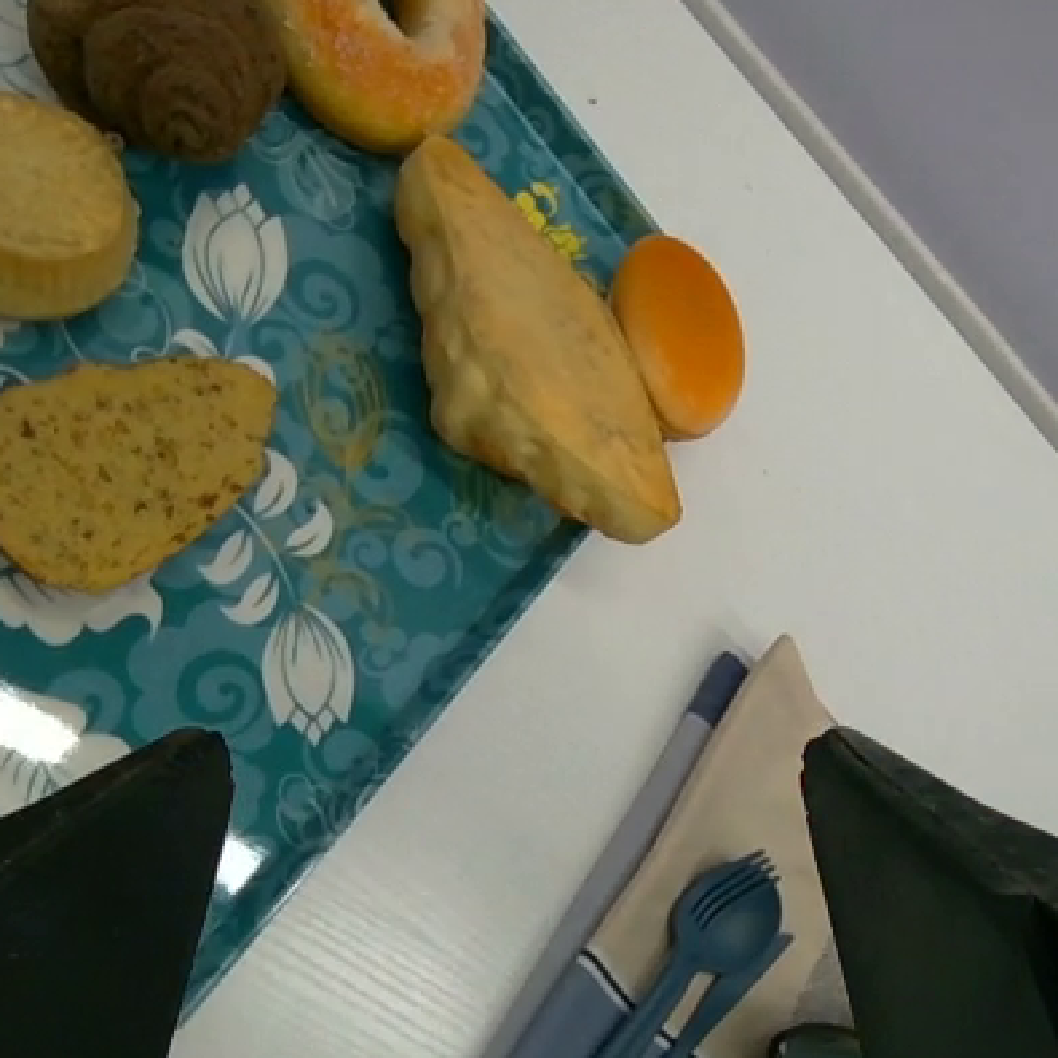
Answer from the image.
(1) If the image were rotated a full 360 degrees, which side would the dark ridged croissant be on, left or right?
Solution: left
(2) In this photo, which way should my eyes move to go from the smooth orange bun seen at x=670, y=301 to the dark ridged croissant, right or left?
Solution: left
